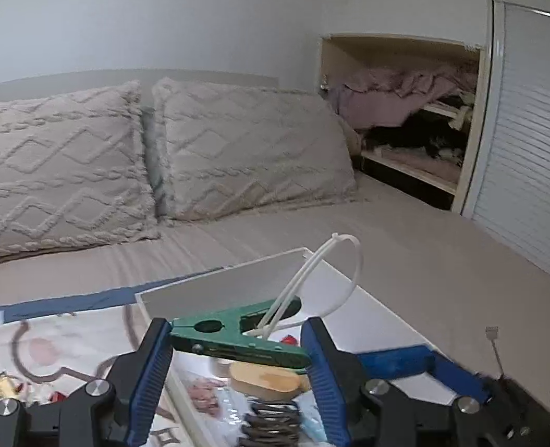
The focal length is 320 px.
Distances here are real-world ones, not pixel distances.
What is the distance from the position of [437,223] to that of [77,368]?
3.357 ft

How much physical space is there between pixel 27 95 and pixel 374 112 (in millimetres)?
1296

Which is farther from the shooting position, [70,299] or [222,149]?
[222,149]

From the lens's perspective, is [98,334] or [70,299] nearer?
[98,334]

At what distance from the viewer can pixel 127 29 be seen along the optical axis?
2.965ft

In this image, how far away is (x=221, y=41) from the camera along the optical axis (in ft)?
3.703

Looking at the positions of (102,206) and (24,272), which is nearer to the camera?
(24,272)

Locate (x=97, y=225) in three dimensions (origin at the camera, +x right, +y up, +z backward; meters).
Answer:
(-0.404, -0.001, -0.656)

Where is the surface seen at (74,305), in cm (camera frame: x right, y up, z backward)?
(-32.3, -13.0, -43.4)

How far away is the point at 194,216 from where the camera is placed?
803mm

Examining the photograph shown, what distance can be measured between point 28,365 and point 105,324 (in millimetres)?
134

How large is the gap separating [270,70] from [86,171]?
0.966 m

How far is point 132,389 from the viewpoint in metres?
0.068

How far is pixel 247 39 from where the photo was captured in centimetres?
118.0

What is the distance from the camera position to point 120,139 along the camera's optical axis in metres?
0.677

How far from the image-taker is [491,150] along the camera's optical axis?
870 mm

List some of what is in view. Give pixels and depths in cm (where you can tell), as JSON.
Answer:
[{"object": "white box", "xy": [217, 290], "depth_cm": 41.9}, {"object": "closet", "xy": [408, 120]}, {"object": "green clip", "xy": [238, 339], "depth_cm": 10.3}]

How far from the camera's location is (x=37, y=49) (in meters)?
0.739
